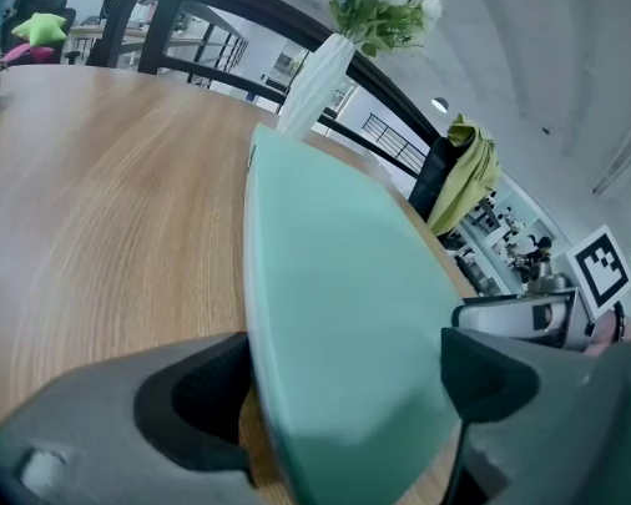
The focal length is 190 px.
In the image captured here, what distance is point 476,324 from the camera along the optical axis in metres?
0.105

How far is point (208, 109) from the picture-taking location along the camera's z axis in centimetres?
26.7

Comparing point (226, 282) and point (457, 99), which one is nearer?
point (226, 282)

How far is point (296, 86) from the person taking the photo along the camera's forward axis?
25.6 centimetres

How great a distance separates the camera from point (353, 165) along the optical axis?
1.444 ft

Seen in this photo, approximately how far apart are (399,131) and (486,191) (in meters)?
6.577

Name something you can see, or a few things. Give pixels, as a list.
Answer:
- board [337,328]

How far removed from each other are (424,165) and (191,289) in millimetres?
847

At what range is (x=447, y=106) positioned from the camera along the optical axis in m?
3.520

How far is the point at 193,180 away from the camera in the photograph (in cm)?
16.2

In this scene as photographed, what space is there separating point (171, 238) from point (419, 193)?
0.843m

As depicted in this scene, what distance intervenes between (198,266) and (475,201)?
1064mm

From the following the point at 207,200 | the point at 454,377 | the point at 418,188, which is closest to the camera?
the point at 454,377

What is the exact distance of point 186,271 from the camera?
115 millimetres

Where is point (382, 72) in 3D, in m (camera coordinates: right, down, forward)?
(0.189, -0.570, 0.424)

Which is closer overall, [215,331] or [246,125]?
[215,331]

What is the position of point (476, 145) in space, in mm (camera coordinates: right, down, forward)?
(661, -452, 541)

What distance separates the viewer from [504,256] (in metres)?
1.282
